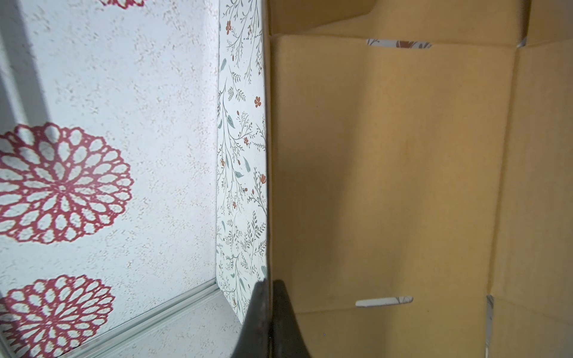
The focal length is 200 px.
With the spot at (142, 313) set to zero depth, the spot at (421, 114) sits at -39.5 cm.
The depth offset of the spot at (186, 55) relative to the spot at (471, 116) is 26.3 cm.
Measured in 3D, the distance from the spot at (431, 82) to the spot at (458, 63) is 1.7 cm.
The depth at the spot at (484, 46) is 11.6 cm.
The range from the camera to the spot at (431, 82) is 12.2 cm.
